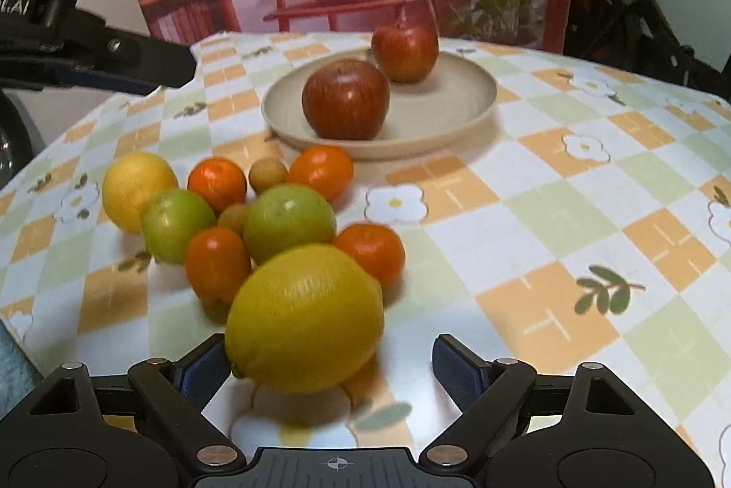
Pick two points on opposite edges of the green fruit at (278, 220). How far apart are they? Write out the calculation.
True size ≈ 4.6 cm
Edge pixels: (243, 232), (330, 205)
Size in the image = √((330 - 243)² + (232 - 205)²) = 91 px
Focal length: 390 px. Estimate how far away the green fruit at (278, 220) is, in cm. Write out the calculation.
Distance = focal length × true size / size in the image = 390 × 4.6 / 91 = 19.7 cm
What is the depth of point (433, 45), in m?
0.305
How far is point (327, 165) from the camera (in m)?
0.228
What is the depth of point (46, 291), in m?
0.235
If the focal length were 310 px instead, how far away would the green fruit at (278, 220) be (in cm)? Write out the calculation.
Distance = focal length × true size / size in the image = 310 × 4.6 / 91 = 15.7 cm
